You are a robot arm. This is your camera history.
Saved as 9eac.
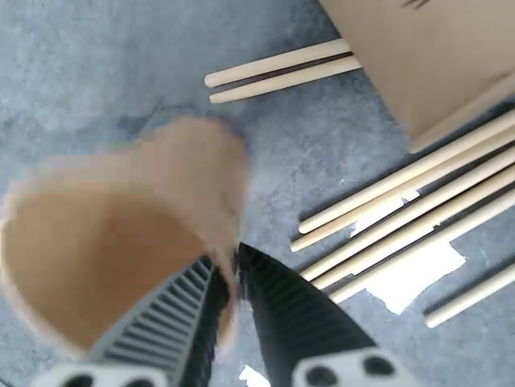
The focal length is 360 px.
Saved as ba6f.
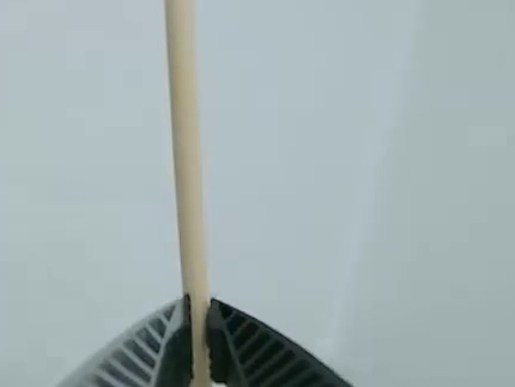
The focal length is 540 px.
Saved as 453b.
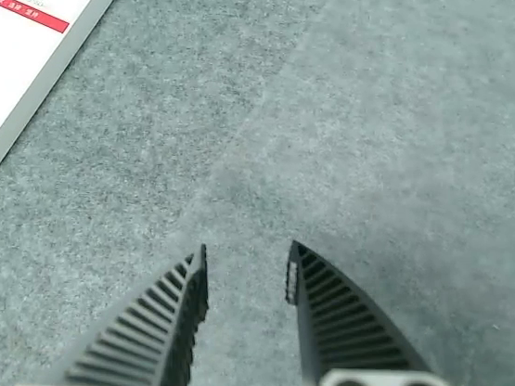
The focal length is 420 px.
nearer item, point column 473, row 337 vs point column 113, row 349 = Point column 113, row 349.
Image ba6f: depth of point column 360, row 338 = 73.4 centimeters.
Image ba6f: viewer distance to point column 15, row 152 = 40.4 centimeters.
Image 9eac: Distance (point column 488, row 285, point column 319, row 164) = 9.9 centimeters.
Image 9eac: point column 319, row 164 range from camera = 17.4 centimeters.
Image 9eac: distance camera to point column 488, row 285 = 17.3 centimeters.
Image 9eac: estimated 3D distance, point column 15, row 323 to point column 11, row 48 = 18.4 centimeters.
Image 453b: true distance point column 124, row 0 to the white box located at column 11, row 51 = 9.4 centimeters.
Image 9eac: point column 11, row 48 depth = 19.2 centimeters.
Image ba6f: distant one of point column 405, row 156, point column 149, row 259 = Point column 405, row 156.
